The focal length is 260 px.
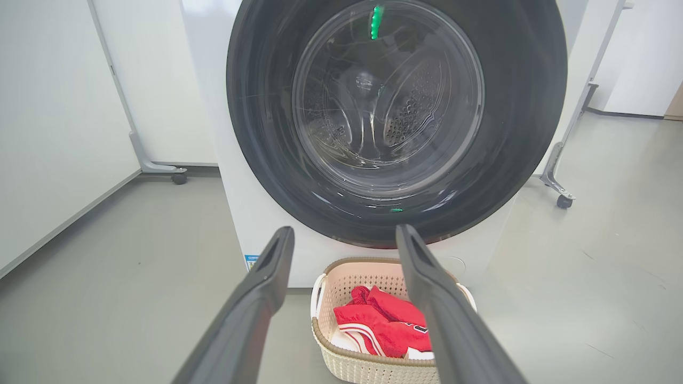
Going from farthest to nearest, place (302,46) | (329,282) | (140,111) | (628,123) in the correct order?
(628,123)
(140,111)
(329,282)
(302,46)

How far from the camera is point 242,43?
35.6 cm

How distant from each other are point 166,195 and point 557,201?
62.75 inches

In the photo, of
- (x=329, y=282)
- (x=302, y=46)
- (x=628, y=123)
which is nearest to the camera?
(x=302, y=46)

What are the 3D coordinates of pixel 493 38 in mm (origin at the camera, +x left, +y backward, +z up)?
(-204, -342, 198)

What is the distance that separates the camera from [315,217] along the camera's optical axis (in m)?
0.480

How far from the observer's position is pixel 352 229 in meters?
0.486

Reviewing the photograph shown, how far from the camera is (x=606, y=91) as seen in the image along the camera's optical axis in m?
2.449

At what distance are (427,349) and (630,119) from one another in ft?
11.619

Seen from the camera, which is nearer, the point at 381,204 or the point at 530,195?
the point at 381,204

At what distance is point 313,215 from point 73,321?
23.79 inches

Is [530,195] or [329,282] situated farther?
[530,195]

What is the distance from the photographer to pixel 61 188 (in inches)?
28.50

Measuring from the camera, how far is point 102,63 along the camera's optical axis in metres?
0.851

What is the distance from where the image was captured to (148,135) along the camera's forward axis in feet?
3.439

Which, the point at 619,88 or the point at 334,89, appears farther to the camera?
the point at 619,88

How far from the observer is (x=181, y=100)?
0.970 metres

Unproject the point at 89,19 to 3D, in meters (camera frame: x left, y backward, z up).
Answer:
(0.805, -0.780, 0.533)

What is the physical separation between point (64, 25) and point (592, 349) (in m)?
1.562

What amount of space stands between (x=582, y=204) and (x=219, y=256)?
1.378 metres

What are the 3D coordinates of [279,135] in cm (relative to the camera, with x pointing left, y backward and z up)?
(10.3, -43.4, 8.4)

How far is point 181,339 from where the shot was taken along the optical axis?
1.734 feet

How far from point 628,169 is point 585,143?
1.467 feet
